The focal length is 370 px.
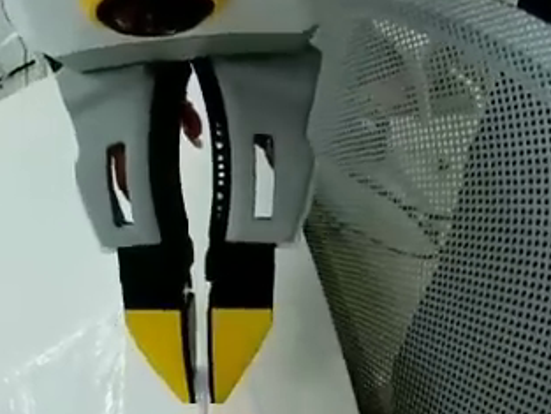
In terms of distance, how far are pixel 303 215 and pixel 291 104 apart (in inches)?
1.44

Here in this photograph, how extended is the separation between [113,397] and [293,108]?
0.620 ft

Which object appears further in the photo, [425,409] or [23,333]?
[23,333]

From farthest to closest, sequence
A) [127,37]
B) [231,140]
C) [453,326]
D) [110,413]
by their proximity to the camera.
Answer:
1. [110,413]
2. [453,326]
3. [231,140]
4. [127,37]

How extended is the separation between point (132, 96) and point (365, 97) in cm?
15.3

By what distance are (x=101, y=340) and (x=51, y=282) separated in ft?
0.272

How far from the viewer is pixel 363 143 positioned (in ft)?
0.738

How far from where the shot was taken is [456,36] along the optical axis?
156 mm

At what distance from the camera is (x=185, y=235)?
0.132 meters

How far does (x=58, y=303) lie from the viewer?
0.789 feet

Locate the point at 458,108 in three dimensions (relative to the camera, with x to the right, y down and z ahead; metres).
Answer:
(0.091, -0.049, 0.162)

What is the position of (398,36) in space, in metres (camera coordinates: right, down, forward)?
(0.074, -0.097, 0.189)

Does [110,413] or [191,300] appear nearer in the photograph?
[191,300]

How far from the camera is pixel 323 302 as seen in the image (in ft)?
0.714

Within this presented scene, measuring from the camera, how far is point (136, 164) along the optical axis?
0.113m

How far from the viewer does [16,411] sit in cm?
17.7

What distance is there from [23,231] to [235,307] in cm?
29.6

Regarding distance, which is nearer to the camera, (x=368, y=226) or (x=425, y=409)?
(x=425, y=409)

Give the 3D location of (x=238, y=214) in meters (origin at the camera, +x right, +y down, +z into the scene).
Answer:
(-0.012, 0.002, 0.121)

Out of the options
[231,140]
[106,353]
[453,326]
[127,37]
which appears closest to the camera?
[127,37]

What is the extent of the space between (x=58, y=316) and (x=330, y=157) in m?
0.227

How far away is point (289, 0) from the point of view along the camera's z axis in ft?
0.242

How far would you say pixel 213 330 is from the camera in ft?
0.417
